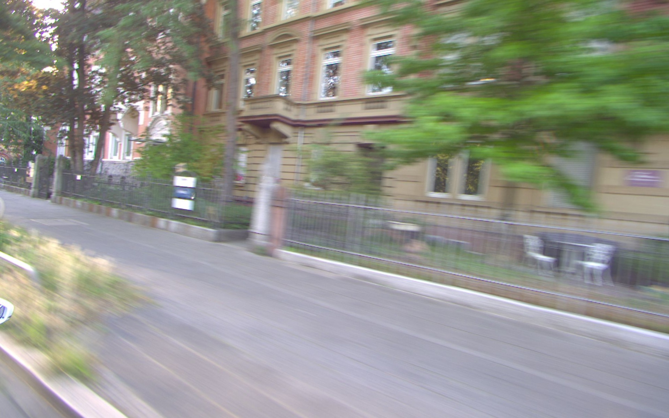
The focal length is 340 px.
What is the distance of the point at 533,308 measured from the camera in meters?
4.44

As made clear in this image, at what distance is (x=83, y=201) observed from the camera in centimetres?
1298

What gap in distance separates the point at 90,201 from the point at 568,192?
14635 millimetres

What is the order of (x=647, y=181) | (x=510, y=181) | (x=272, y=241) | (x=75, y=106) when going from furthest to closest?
(x=75, y=106) → (x=647, y=181) → (x=272, y=241) → (x=510, y=181)

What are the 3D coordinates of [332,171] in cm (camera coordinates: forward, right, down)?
(676, -6, -89)

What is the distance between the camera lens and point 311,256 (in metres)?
6.65

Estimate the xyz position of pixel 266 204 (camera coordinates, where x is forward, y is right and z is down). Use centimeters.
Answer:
(722, -146, -28)

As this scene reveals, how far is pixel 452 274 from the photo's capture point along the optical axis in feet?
19.8

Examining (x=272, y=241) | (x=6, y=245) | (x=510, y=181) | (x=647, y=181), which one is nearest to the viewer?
(x=510, y=181)

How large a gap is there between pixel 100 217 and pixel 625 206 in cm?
1522

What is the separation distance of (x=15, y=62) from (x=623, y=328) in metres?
11.0

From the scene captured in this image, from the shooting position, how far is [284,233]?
7134mm

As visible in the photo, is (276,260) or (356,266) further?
(276,260)

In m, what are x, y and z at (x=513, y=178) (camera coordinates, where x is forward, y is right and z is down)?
(4.81, 2.49, -0.53)

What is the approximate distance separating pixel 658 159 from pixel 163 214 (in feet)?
42.2

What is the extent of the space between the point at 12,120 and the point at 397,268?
3750 cm

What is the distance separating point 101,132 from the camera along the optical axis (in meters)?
14.4

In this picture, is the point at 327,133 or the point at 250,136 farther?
the point at 250,136

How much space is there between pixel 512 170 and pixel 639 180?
20.4ft

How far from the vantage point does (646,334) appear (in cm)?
383

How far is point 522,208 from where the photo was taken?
969cm

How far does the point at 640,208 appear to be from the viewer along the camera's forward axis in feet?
27.6

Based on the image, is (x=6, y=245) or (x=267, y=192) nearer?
(x=6, y=245)
